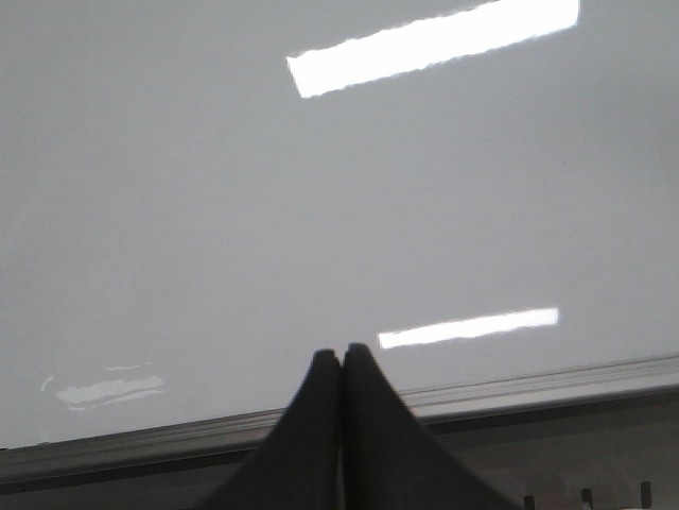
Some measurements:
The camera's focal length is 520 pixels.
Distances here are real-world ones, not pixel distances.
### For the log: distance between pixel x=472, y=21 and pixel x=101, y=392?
36.1 cm.

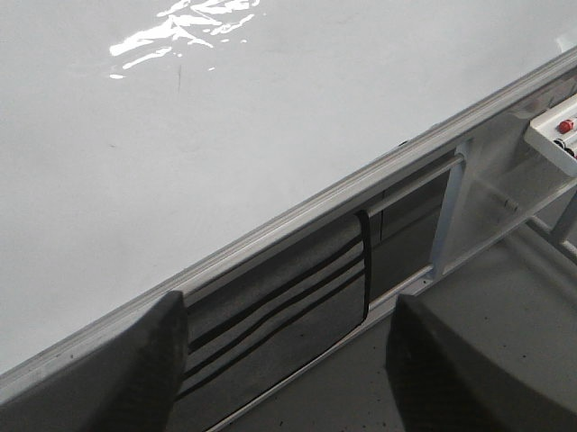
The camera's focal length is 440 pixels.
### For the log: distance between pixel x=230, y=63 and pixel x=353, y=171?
13.1 cm.

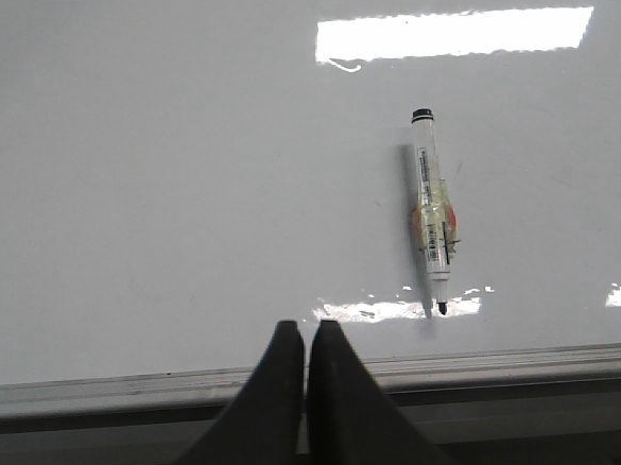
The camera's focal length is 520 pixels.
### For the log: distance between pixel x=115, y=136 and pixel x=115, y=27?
8.9 cm.

